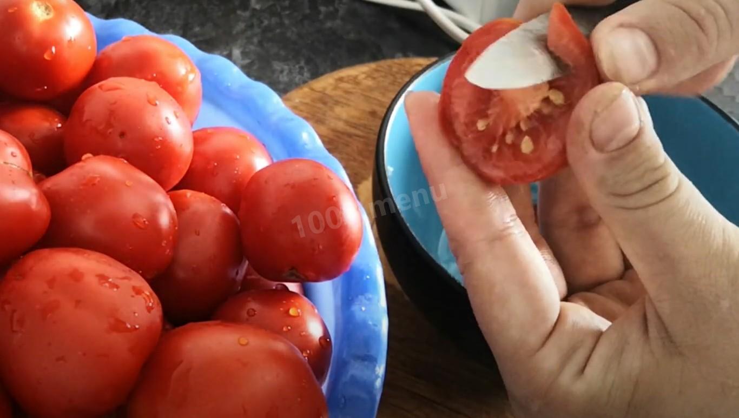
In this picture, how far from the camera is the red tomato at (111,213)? 0.301 m
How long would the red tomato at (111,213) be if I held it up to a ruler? 0.043 m
